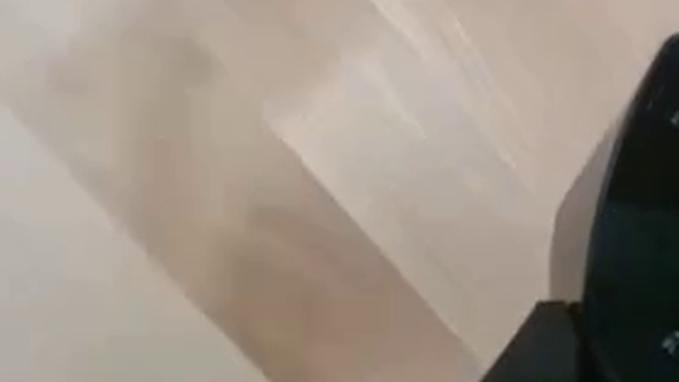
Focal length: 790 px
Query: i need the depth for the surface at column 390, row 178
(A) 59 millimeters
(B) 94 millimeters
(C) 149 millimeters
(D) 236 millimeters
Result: (D) 236 millimeters
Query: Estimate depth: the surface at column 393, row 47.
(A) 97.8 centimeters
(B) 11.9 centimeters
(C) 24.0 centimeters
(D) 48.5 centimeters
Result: (C) 24.0 centimeters
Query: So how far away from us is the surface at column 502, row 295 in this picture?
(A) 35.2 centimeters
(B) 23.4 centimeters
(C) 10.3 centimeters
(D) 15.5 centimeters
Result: (B) 23.4 centimeters
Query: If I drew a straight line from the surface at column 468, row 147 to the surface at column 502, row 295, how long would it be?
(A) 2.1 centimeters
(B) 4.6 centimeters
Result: (B) 4.6 centimeters
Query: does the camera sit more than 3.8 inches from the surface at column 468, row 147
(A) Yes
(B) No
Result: (A) Yes
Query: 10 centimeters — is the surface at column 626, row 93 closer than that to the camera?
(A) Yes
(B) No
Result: (B) No
